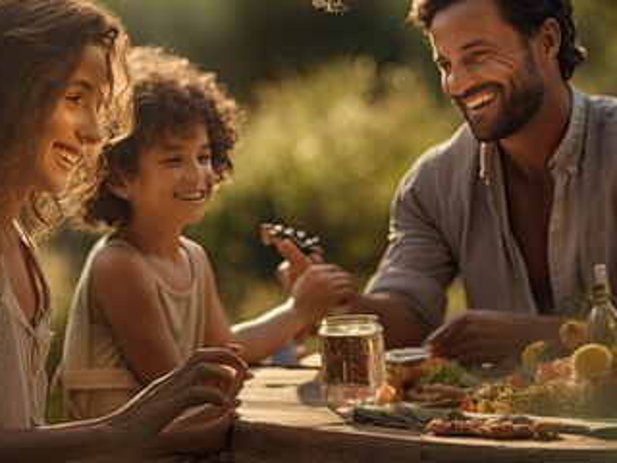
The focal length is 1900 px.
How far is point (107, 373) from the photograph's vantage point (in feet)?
14.2

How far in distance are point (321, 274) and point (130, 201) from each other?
1.88ft

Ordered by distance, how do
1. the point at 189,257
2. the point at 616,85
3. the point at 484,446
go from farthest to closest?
1. the point at 616,85
2. the point at 189,257
3. the point at 484,446

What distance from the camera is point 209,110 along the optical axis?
15.1 feet

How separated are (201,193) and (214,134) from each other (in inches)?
9.0

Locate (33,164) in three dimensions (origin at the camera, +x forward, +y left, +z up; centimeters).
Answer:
(356, 52, 13)

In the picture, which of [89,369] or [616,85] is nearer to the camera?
[89,369]

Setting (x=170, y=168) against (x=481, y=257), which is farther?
(x=481, y=257)

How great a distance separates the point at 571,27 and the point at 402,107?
11686mm

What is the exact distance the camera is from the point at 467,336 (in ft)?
14.9

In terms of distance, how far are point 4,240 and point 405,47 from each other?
2096cm

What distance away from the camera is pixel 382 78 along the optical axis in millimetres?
21742

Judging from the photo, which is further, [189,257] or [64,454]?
[189,257]

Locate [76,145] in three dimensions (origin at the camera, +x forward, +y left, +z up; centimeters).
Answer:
(361, 44, 16)

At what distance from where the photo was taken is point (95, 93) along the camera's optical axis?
365 centimetres

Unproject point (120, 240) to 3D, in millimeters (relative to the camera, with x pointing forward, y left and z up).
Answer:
(4505, 447, -21)

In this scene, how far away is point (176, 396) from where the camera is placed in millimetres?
3391

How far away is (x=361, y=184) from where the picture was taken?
13982 mm

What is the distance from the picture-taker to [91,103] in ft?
11.9

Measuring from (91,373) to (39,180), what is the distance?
0.88 meters

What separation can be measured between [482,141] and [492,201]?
0.30 m

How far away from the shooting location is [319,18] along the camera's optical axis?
2463 centimetres

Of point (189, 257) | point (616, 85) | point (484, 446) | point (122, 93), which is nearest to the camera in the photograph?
point (484, 446)
